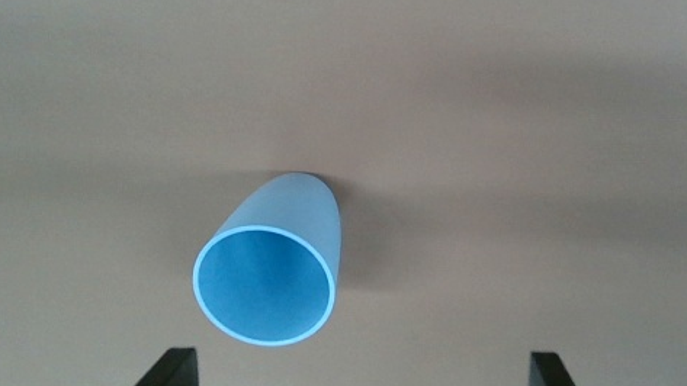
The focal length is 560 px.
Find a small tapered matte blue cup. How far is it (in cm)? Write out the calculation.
Location: (265, 274)
Edges: (267, 183), (267, 344)
Apparent size = 344 − 183 = 161 px
Physical size ≈ 9.8 cm
Distance from the camera = focal length × physical size / apparent size = 560 × 9.8 / 161 = 34.1 cm
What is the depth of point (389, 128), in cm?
38.4
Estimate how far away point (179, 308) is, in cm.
44.1
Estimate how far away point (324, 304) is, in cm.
32.3
